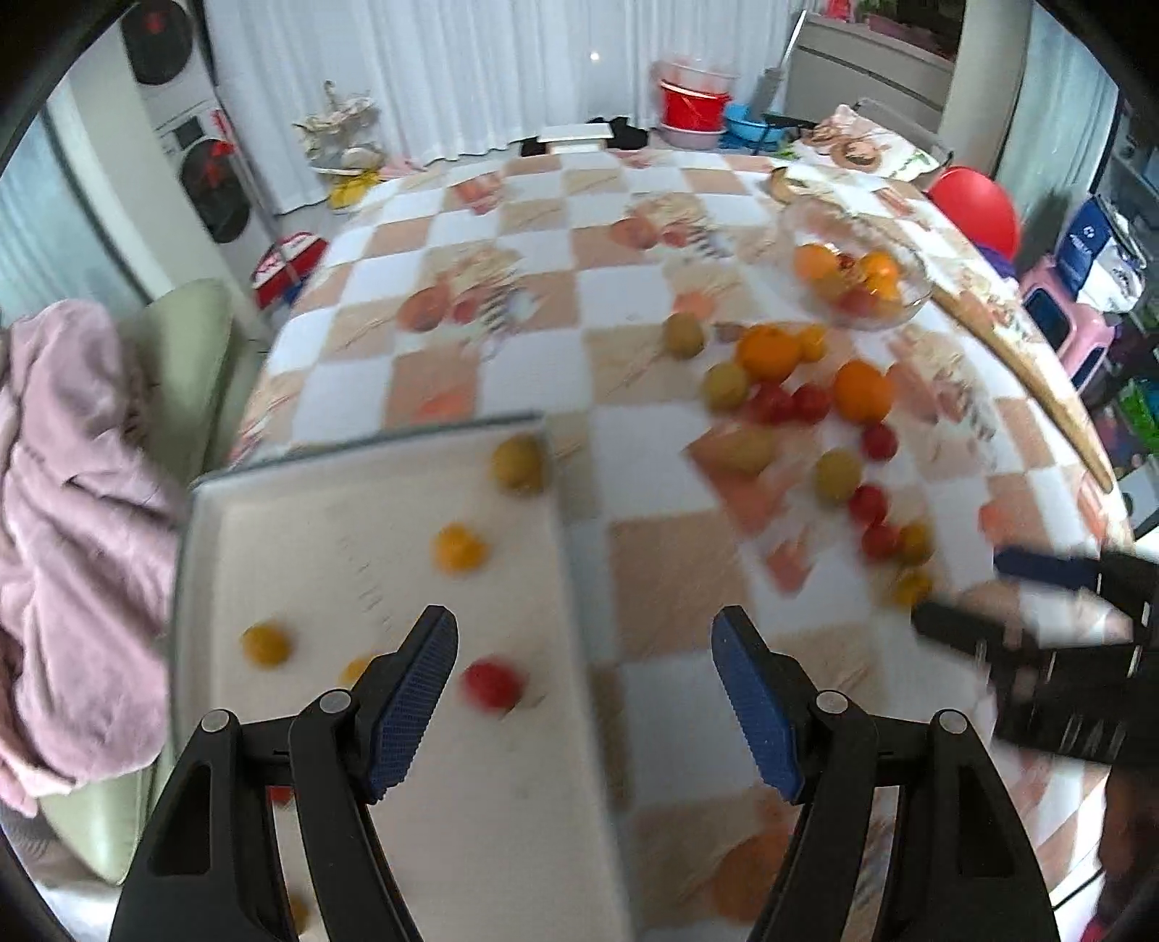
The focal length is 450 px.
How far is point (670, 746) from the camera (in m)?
0.16
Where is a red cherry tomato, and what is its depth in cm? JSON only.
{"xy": [810, 397], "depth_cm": 21.9}
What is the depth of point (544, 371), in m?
0.26
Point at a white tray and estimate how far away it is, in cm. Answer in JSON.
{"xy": [497, 829], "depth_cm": 14.6}
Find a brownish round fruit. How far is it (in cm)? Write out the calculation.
Location: (516, 462)
Edge pixels: (518, 435), (518, 493)
Size in the image = 493 - 435 = 58 px
Actual size ≈ 2.7 cm
Distance from the camera = focal length * actual size / size in the image = 450 * 2.7 / 58 = 20.9 cm
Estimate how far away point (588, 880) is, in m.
0.14
